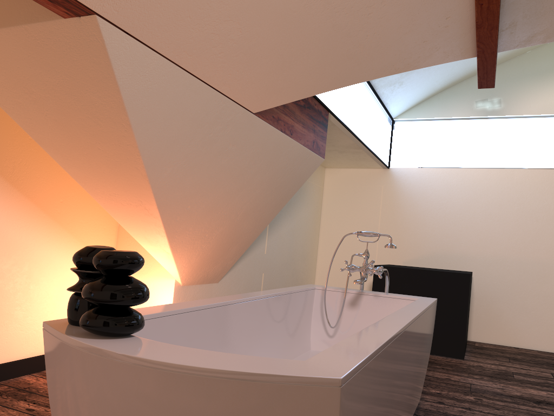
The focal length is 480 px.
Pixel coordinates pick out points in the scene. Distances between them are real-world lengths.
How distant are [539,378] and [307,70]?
317 centimetres

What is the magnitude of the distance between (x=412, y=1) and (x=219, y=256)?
82.1 inches

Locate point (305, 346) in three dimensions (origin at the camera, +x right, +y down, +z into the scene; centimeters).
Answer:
(17, 70, 280)

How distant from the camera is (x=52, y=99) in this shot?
1.89 metres

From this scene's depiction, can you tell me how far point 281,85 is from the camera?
2307 mm

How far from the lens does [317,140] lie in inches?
133

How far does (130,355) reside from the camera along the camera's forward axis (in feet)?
3.21

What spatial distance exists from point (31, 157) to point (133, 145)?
117cm

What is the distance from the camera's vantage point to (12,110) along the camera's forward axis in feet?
6.67

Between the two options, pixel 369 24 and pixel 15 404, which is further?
pixel 15 404

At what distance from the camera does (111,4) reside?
146 cm

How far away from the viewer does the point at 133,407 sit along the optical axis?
3.26 ft

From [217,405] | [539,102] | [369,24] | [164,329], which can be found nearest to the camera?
[217,405]

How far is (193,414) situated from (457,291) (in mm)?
3843

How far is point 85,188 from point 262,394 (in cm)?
189

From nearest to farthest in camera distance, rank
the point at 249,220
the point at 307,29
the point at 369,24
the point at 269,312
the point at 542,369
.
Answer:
1. the point at 307,29
2. the point at 369,24
3. the point at 269,312
4. the point at 249,220
5. the point at 542,369

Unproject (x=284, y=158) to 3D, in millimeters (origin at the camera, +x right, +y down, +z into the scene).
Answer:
(50, -439, 3066)

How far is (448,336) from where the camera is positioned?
436 centimetres

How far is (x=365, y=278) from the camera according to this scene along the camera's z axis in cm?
271

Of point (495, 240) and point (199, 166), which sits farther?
point (495, 240)

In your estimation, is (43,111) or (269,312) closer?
(43,111)

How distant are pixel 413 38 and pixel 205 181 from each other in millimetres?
1278

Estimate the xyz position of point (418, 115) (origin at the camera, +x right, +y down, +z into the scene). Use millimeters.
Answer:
(1690, -1337, 5725)
